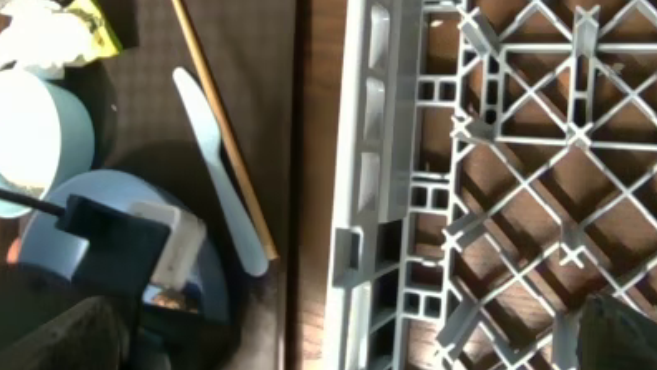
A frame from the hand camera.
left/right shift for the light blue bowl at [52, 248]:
left by 23.0 cm
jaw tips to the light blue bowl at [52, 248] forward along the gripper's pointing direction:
26.4 cm
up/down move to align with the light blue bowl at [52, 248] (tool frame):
down by 17.0 cm
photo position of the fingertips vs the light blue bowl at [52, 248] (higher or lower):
lower
